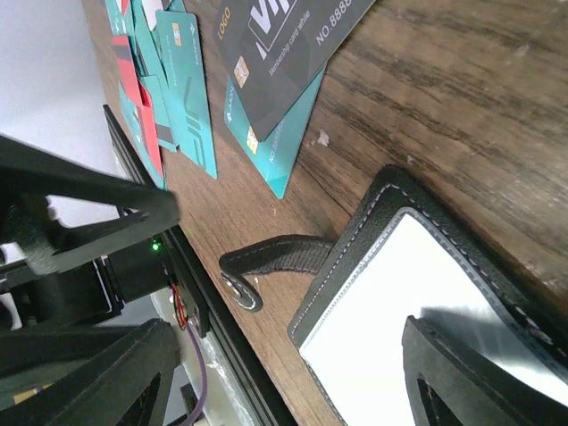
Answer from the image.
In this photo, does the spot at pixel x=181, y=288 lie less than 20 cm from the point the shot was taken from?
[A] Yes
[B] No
[B]
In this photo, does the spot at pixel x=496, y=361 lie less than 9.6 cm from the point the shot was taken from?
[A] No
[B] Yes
[B]
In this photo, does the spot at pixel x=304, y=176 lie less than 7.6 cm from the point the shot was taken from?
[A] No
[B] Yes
[A]
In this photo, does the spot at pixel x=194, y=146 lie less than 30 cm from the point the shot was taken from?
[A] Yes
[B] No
[A]
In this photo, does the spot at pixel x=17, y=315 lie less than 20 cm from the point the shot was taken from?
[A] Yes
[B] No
[B]
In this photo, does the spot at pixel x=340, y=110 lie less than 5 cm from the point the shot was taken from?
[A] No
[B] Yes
[A]
